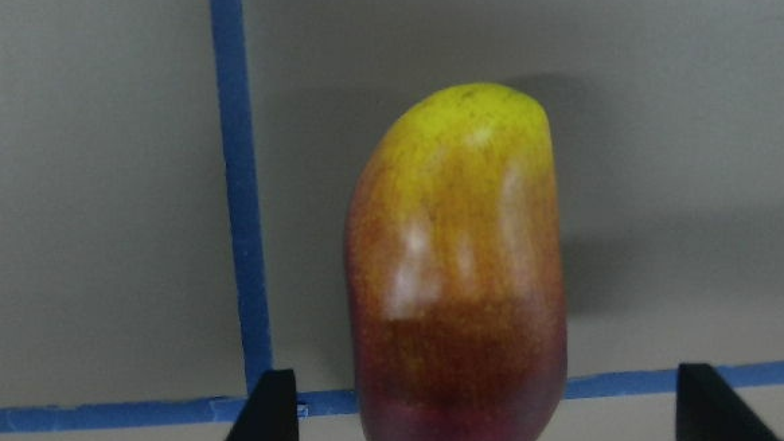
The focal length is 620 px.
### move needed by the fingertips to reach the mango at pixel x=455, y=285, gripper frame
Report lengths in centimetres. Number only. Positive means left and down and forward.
(0.7, -2.6, -0.1)

